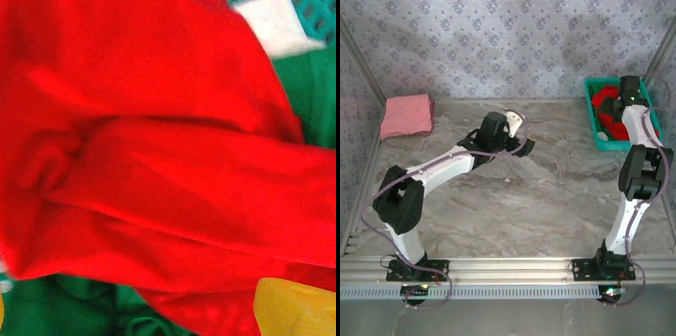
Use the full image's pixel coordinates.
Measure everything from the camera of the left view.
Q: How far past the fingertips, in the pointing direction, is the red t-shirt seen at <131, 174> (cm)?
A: 5.8 centimetres or so.
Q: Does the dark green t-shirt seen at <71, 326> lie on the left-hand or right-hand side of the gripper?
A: Hmm, left.
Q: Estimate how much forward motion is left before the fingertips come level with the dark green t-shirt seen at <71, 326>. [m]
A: About 0.037 metres, forward only.
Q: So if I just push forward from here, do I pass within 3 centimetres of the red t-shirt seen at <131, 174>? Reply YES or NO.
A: YES
